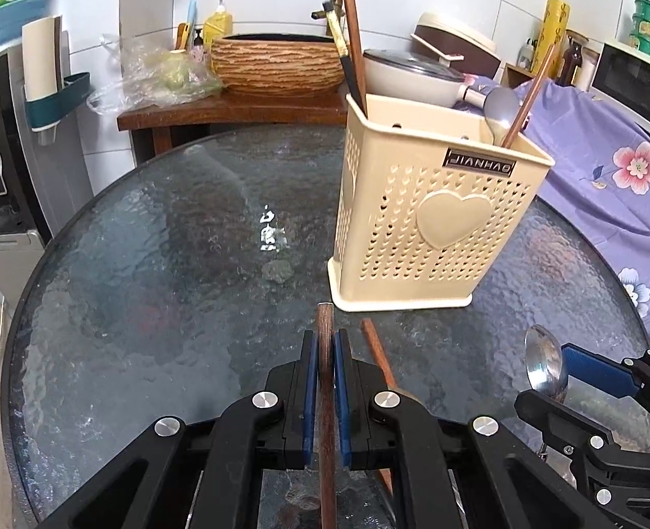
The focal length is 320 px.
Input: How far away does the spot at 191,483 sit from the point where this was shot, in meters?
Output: Along the camera's viewing axis, the spot at 191,483 is 0.062 meters out.
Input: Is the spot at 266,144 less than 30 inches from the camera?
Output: yep
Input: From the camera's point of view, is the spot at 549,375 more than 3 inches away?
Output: yep
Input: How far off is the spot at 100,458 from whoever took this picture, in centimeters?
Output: The estimated depth of the spot at 100,458 from the camera is 14.2 centimeters.
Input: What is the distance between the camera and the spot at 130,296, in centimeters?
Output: The estimated depth of the spot at 130,296 from the camera is 24.2 centimeters.
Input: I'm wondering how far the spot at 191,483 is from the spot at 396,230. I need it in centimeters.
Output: The distance from the spot at 396,230 to the spot at 191,483 is 18.0 centimeters.
